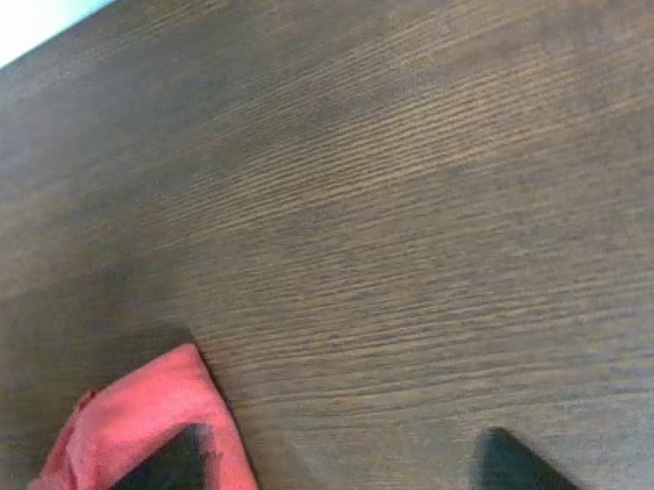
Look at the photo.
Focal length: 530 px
the surface at (623, 245) depth value: 19.8 cm
the surface at (199, 236) distance to camera: 28.5 cm
the surface at (40, 172) range from camera: 34.0 cm
depth reading for the surface at (526, 148): 21.4 cm
the surface at (64, 295) range from camera: 32.9 cm
depth at the surface at (22, 27): 32.1 cm
